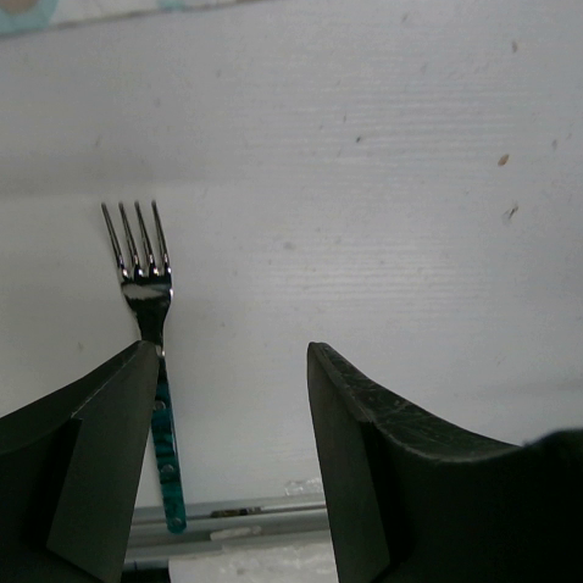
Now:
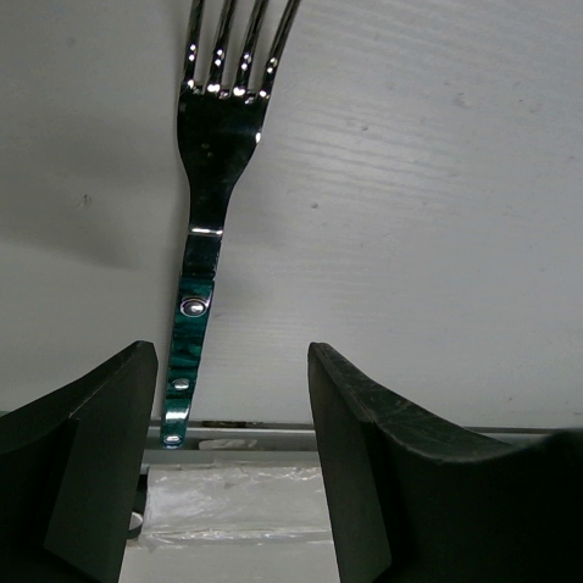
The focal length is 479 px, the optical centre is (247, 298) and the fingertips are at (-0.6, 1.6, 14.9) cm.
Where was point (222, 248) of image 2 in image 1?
[169, 365]
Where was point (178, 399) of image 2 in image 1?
[169, 483]
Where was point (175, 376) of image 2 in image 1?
[161, 463]
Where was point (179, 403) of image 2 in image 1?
[171, 486]
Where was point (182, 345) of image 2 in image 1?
[159, 436]
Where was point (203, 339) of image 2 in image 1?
[173, 430]
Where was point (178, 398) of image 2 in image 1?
[169, 482]
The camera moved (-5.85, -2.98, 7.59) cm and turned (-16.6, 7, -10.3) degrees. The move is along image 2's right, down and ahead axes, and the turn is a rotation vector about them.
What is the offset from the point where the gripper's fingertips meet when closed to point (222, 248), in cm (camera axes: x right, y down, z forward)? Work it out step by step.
Same point in image 1: (169, 365)
Lens distortion: small
Corrected for the turn = (169, 365) rotated by (16.6, -7, 10.3) degrees = (108, 205)
Parallax in x = 108 - 222 = -114 px
Pixels from centre = 108 - 247 = -139 px
Depth = (focal length * move right - pixels from centre * move ahead) / parallax = (479 * (-5.85) - (-139) * 7.59) / (-114) = (-2802.15 - (-1055.01)) / (-114) = -1747.14 / (-114) = 15.3 cm
Right of the camera = (x - centre x) * depth / focal length = (222 - 247) * 15.3 / 479 = -0.8 cm
Down from the camera = (y - centre y) * depth / focal length = (248 - 298) * 15.3 / 479 = -1.6 cm
Offset = (right, down, depth) - fingertips = (-0.8, -1.6, 15.3) - (-0.6, 1.6, 14.9) = (-0.2, -3.2, 0.4) cm
Between the fingers? no
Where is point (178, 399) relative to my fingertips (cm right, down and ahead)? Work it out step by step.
Same point in image 1: (169, 483)
Lens distortion: small
Corrected for the turn = (169, 483) rotated by (16.6, -7, 10.3) degrees = (95, 318)
Parallax in x = 95 - 178 = -83 px
Pixels from centre = 95 - 247 = -152 px
Depth = (focal length * move right - pixels from centre * move ahead) / parallax = (479 * (-5.85) - (-152) * 7.59) / (-83) = (-2802.15 - (-1153.68)) / (-83) = -1648.47 / (-83) = 19.9 cm
Right of the camera = (x - centre x) * depth / focal length = (178 - 247) * 19.9 / 479 = -2.9 cm
Down from the camera = (y - centre y) * depth / focal length = (399 - 298) * 19.9 / 479 = 4.2 cm
Offset = (right, down, depth) - fingertips = (-2.9, 4.2, 19.9) - (-0.6, 1.6, 14.9) = (-2.3, 2.6, 5.0) cm
Between the fingers? no
